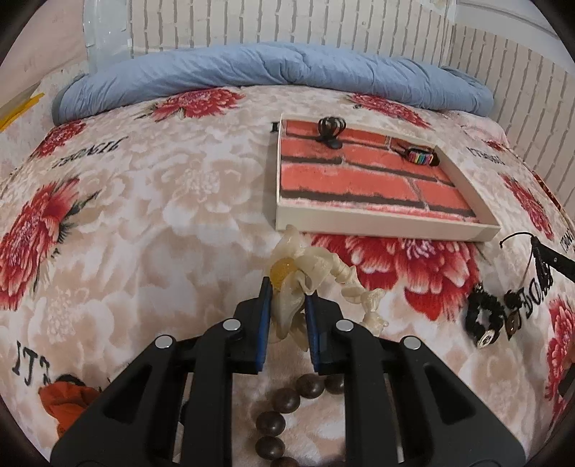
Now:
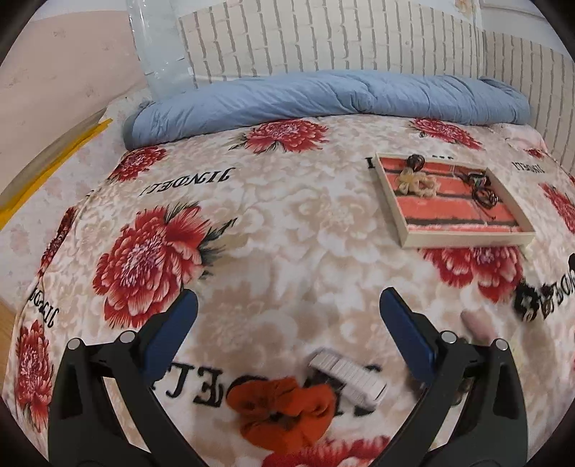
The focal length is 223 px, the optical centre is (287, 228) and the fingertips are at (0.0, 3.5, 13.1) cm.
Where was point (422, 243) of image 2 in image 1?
[311, 224]
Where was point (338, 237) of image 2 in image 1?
[187, 209]
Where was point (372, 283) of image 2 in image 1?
[217, 276]
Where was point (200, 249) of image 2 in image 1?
[61, 224]
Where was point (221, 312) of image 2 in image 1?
[54, 296]
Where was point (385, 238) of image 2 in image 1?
[255, 213]
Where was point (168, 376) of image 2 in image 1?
[23, 361]
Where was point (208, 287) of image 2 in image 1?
[53, 267]
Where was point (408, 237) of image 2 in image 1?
[282, 212]
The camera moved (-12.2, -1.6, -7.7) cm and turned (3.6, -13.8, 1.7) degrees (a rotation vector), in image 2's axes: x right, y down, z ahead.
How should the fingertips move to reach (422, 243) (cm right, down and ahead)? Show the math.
In image 1: (311, 224)
Lens distortion: too large to triangulate
Depth ≈ 27.5 cm
Right of the camera ≈ 19.3 cm
Down from the camera ≈ 2.1 cm
Offset = (right, down, depth) − fingertips = (19.3, 2.1, 27.5) − (0.0, 3.5, 13.1) = (19.3, -1.4, 14.4) cm
If I closed now, would that point be between the fingertips? no
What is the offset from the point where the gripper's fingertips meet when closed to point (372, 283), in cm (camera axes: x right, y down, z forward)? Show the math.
In image 1: (217, 276)
Lens distortion: too large to triangulate
Depth ≈ 25.9 cm
Right of the camera ≈ 10.6 cm
Down from the camera ≈ 6.9 cm
Offset = (right, down, depth) − fingertips = (10.6, 6.9, 25.9) − (0.0, 3.5, 13.1) = (10.6, 3.4, 12.8) cm
If I closed now, would that point be between the fingertips? no
